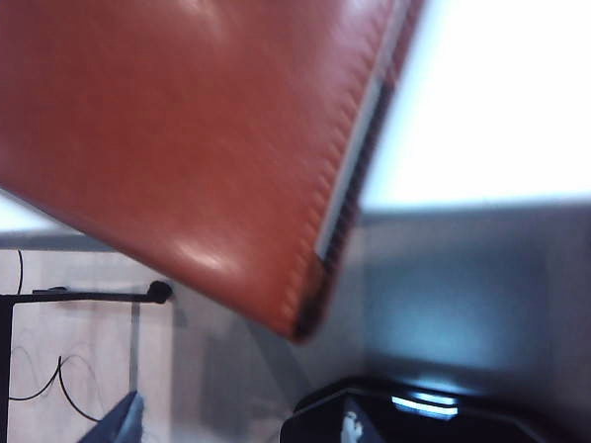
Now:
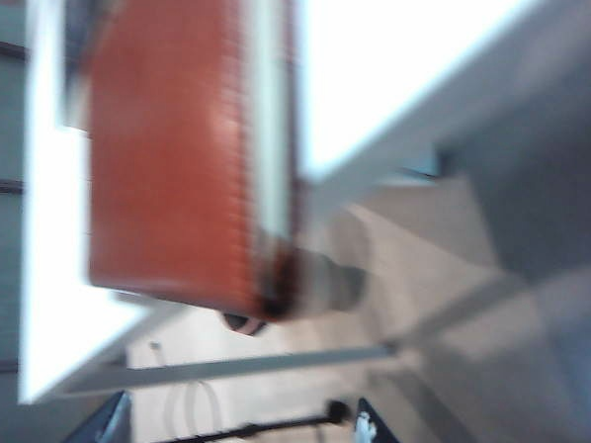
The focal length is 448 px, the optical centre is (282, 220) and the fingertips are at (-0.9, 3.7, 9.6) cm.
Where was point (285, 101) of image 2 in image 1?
[368, 123]
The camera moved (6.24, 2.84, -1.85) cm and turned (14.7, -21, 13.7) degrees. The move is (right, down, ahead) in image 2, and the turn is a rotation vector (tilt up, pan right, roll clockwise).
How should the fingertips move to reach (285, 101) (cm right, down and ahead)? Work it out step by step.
Same point in image 1: (368, 123)
Lens distortion: small
With the camera's turn undone = (368, 123) rotated by (-14.7, 21, -13.7) degrees = (538, 193)
Disparity in x = 538 - 285 = 253 px
Pixels from centre = 538 - 282 = 256 px
Depth = (focal length * move right - pixels from centre * move ahead) / disparity = (448 * 6.24 - 256 * (-1.85)) / 253 = (2795.52 - (-473.6)) / 253 = 3269.12 / 253 = 12.9 cm
Right of the camera = (x - centre x) * depth / focal length = (285 - 282) * 12.9 / 448 = 0.1 cm
Down from the camera = (y - centre y) * depth / focal length = (101 - 220) * 12.9 / 448 = -3.4 cm
From the fingertips = (right, down, depth) - fingertips = (0.1, -3.4, 12.9) - (-0.9, 3.7, 9.6) = (1.0, -7.1, 3.3) cm
Between the fingers? no
